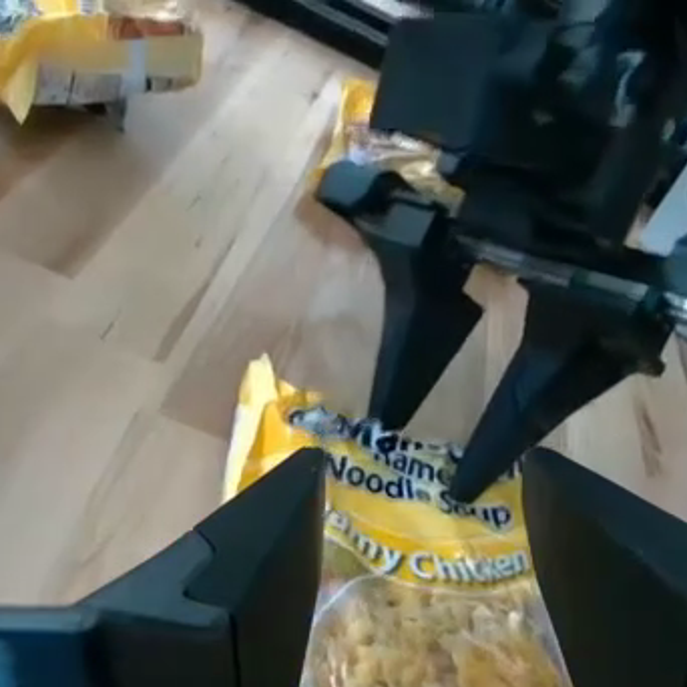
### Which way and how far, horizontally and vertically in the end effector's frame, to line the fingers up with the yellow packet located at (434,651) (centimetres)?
right 0.6; down 7.3

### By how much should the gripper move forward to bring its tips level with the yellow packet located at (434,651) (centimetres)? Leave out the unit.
3.8

